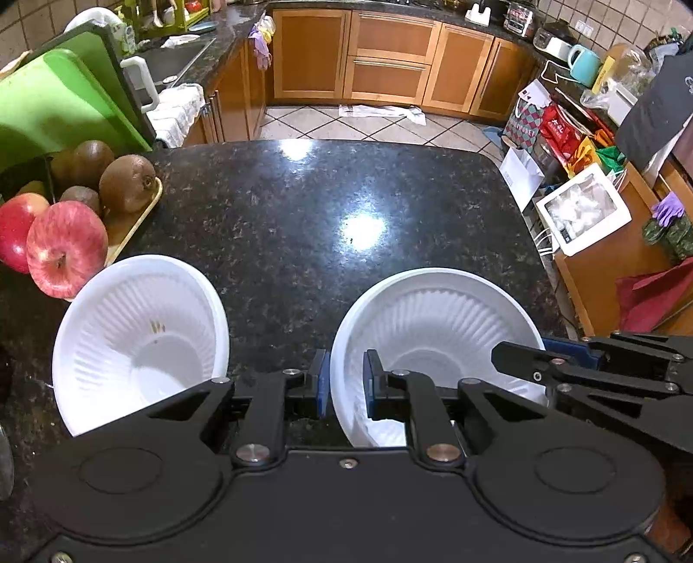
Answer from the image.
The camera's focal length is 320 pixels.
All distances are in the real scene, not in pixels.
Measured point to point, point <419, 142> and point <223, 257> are 216.8 cm apart.
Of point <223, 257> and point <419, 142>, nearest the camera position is point <223, 257>.
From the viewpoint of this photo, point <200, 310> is 19.4 cm away.
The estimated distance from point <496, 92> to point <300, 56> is 153.1 cm.
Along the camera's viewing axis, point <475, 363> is 20.0 cm out.
